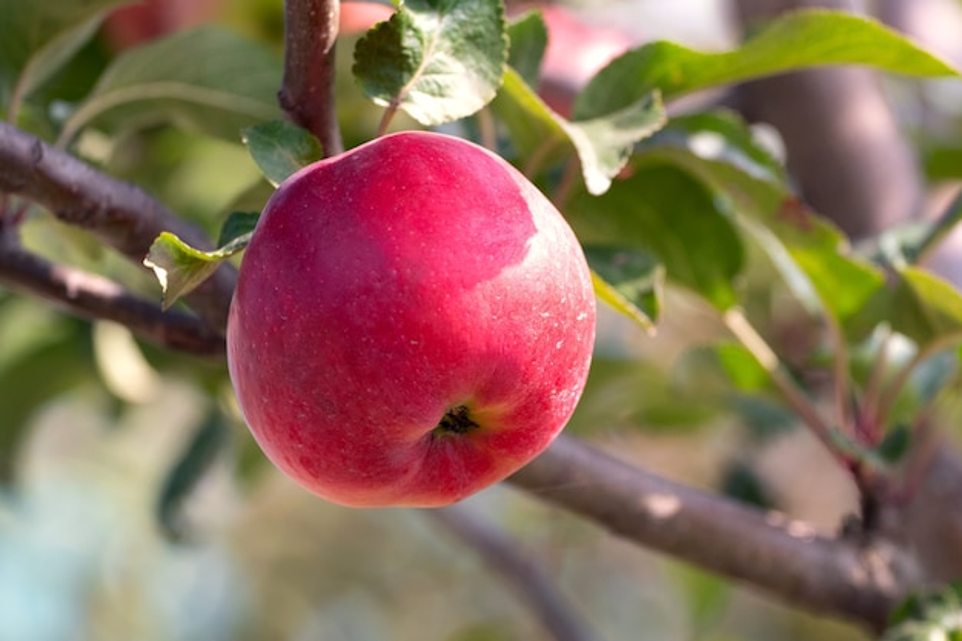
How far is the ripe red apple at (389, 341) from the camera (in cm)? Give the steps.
Endpoints: (410, 131), (410, 506)
Physical span: about 7.2 cm
Apparent span = 506 - 131 = 375 px
Focal length: about 4160 px
Depth = focal length * physical span / apparent span = 4160 * 7.2 / 375 = 79.9 cm
